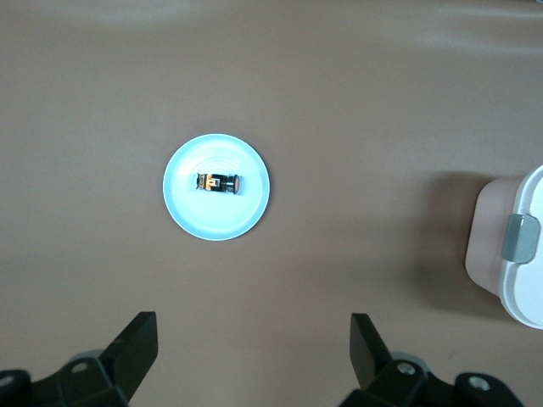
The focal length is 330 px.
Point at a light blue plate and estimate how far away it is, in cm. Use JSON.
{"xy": [191, 217], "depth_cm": 58.6}
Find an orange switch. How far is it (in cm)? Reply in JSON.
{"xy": [219, 182], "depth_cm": 55.3}
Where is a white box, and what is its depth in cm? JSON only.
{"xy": [519, 280], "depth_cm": 43.9}
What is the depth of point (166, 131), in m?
0.584
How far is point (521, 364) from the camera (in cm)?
60.1
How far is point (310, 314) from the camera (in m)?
0.599
